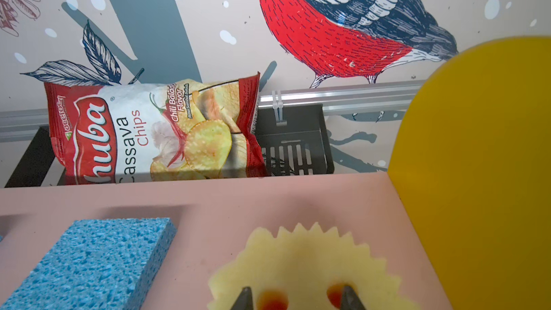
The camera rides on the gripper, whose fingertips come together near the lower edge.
Please say distance from gripper finger tip until the black basket @ (297, 141). Reply in plain English. -> Around 28.9 centimeters to the black basket @ (297, 141).
